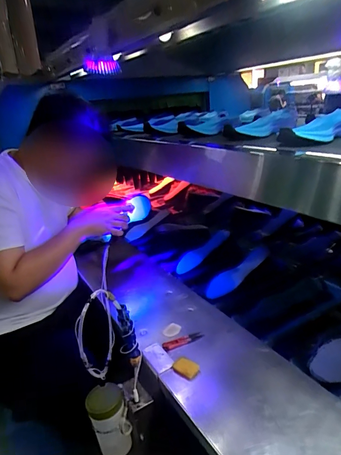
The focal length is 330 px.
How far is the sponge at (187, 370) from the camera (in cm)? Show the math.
Edge pixels: (174, 361), (197, 374)
True span ≈ 5.5 cm
Span in pixels = sqrt((197 - 174)^2 + (374 - 361)^2) = 26 px
Depth = focal length * true span / span in pixels = 330 * 5.5 / 26 = 69.8 cm
